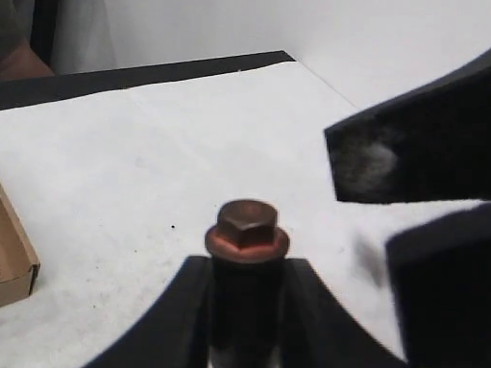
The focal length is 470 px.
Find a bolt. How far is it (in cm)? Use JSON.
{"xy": [246, 234], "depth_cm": 10.7}
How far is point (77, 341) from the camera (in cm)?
36.7
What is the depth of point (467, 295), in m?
0.07
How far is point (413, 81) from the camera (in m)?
0.77
